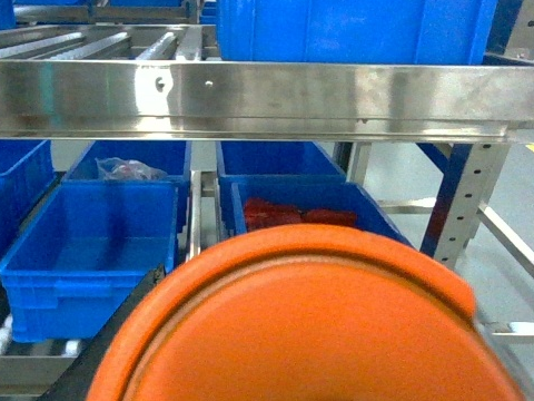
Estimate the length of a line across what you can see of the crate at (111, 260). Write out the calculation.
Real span ≈ 32.0 cm
Edges: (1, 262), (174, 259)
Apparent span = √((174 - 1)² + (262 - 259)²) = 173 px
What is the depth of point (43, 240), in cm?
102.6
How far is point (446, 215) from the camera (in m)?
0.813
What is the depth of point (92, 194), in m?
1.193
